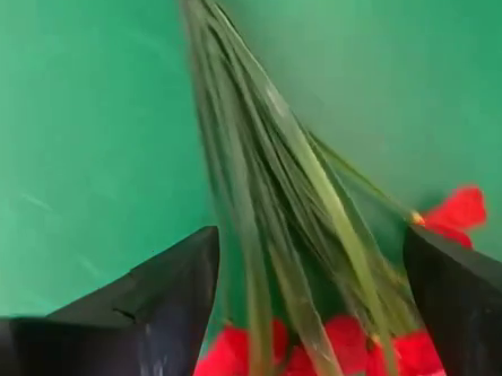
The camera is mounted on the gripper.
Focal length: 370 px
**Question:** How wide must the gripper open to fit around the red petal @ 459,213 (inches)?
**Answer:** 0.4 inches

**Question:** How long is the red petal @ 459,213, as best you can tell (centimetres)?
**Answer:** 2.0 centimetres

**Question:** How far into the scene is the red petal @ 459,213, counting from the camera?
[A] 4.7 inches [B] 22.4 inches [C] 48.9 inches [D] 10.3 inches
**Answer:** [A] 4.7 inches

